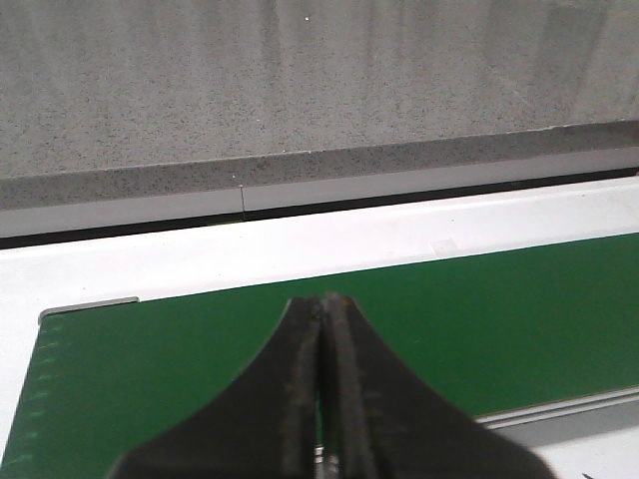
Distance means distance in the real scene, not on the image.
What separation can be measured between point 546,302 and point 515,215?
0.217 meters

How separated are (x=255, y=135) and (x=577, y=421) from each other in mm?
422

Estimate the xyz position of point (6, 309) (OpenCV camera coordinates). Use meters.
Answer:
(-0.312, 0.092, 0.491)

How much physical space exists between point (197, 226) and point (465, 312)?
0.336 metres

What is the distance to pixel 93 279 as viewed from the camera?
52.3 centimetres

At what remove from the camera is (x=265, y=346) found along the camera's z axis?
9.2cm

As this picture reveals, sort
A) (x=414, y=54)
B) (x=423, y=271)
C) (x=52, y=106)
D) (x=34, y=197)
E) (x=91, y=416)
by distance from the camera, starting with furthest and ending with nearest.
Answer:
(x=414, y=54), (x=52, y=106), (x=34, y=197), (x=423, y=271), (x=91, y=416)

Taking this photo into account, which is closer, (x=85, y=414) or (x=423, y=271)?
(x=85, y=414)

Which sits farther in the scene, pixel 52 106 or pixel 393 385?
pixel 52 106

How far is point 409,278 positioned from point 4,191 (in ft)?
1.374

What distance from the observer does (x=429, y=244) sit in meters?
0.569

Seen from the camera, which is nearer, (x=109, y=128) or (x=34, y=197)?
(x=34, y=197)

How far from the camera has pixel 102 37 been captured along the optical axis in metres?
0.790

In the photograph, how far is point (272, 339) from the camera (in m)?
0.095

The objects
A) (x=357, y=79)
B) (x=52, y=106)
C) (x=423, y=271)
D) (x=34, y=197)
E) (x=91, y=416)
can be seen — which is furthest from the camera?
(x=357, y=79)

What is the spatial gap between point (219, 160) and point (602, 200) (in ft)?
1.596

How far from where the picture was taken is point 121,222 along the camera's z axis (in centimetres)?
57.5

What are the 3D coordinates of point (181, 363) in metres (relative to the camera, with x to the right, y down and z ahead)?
(-0.105, 0.110, 0.370)

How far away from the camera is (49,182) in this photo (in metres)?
0.510

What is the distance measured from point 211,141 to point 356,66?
0.908ft

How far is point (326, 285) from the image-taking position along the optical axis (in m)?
0.429

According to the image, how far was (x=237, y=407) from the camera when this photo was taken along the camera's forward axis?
71 millimetres

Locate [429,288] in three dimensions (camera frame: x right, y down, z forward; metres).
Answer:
(0.095, 0.062, 0.427)
